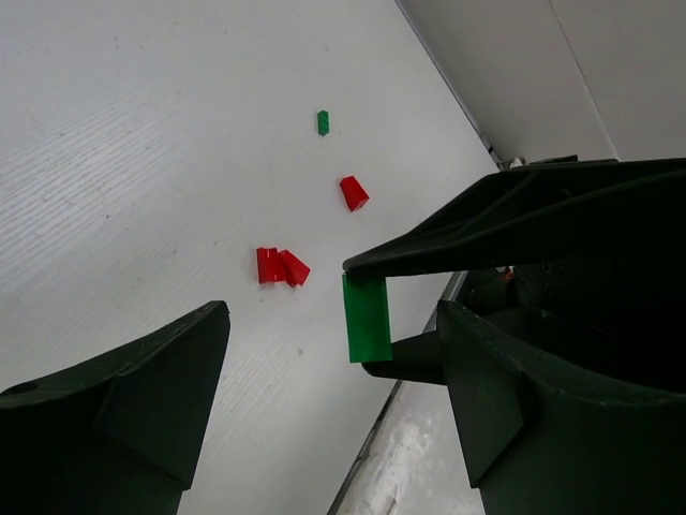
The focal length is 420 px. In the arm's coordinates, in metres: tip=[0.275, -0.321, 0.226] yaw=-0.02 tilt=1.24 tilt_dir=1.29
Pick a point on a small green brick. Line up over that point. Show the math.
Small green brick: at (366, 297)
Going straight down, the gripper lands at: (165, 344)
Error right in the image ~ 0.011 m
Error up in the image ~ 0.004 m
Image right, in the arm's axes = (cos(yaw), sin(yaw)) = (cos(-0.02), sin(-0.02)) = (1.000, -0.020)
Image up, in the arm's axes = (-sin(yaw), cos(yaw)) = (0.020, 1.000)
Move = error right * image right + error up * image up = 0.011 * (1.000, -0.020) + 0.004 * (0.020, 1.000) = (0.011, 0.004) m
Target = tip + move = (0.275, -0.321) + (0.011, 0.004) = (0.286, -0.317) m
Distance to move = sqrt(0.011**2 + 0.004**2) = 0.012 m
Lined up before the move (within 0.02 m)? 0.012 < 0.02, so yes
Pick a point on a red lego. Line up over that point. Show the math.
Red lego: at (356, 195)
Going straight down, the gripper lands at: (165, 344)
Error right in the image ~ 0.172 m
Error up in the image ~ 0.159 m
Image right, in the arm's axes = (cos(yaw), sin(yaw)) = (cos(-0.02), sin(-0.02)) = (1.000, -0.020)
Image up, in the arm's axes = (-sin(yaw), cos(yaw)) = (0.020, 1.000)
Move = error right * image right + error up * image up = 0.172 * (1.000, -0.020) + 0.159 * (0.020, 1.000) = (0.175, 0.156) m
Target = tip + move = (0.275, -0.321) + (0.175, 0.156) = (0.450, -0.165) m
Distance to move = sqrt(0.175**2 + 0.156**2) = 0.234 m
Lined up before the move (within 0.02 m)? 0.234 >= 0.02, so no
